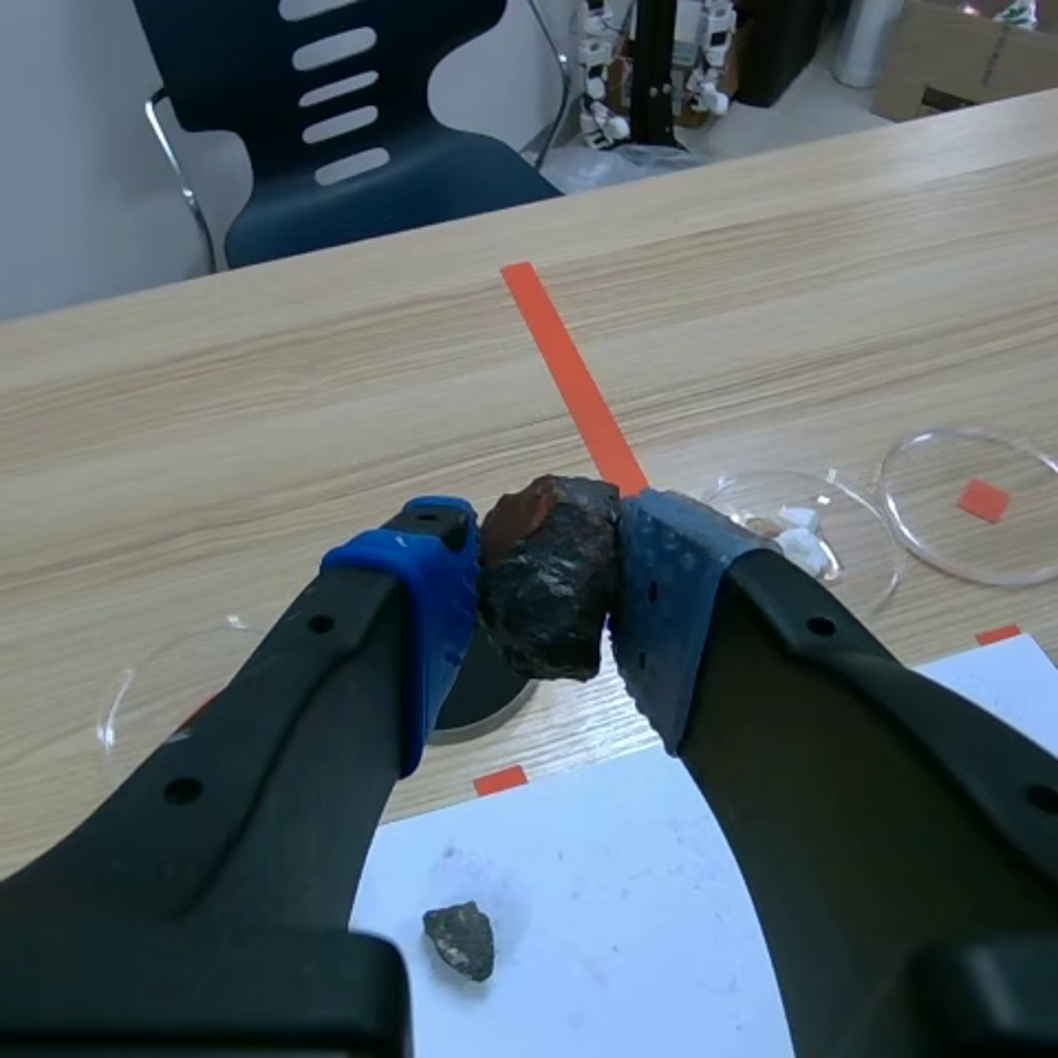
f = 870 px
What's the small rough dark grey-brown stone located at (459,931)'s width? I'd put it at 1.9 cm.
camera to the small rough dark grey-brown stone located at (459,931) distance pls Around 28.6 cm.
